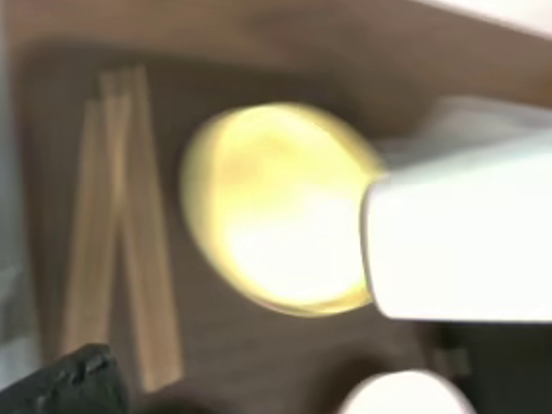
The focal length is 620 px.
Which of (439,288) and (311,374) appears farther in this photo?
(311,374)

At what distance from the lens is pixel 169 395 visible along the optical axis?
42.3 cm

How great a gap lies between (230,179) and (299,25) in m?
0.225

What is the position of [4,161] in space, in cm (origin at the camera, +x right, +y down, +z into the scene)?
(-16.9, -3.0, 43.2)

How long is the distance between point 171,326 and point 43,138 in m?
0.154

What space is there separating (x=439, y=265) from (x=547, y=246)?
38 millimetres

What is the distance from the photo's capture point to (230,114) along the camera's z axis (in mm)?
534

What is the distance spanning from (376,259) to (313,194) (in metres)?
0.331

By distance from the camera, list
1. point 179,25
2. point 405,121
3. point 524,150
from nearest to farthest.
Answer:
1. point 524,150
2. point 179,25
3. point 405,121

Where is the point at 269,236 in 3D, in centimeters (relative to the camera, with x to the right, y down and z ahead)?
(-0.3, 2.3, 51.2)

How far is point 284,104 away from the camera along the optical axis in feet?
1.917

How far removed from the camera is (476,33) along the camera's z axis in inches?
33.66

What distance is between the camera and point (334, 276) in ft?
1.729

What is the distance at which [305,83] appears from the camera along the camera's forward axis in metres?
0.612

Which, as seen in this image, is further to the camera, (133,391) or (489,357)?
(489,357)

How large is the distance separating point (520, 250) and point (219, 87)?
1.282 ft

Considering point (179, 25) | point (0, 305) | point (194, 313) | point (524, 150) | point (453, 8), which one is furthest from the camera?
point (453, 8)

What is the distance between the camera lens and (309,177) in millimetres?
560

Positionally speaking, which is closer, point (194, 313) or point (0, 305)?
point (0, 305)

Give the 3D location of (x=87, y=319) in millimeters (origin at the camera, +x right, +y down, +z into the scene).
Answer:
(-113, 68, 418)

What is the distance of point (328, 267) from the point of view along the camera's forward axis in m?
0.528

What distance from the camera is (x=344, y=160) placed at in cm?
57.4

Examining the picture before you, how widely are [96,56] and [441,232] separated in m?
0.367
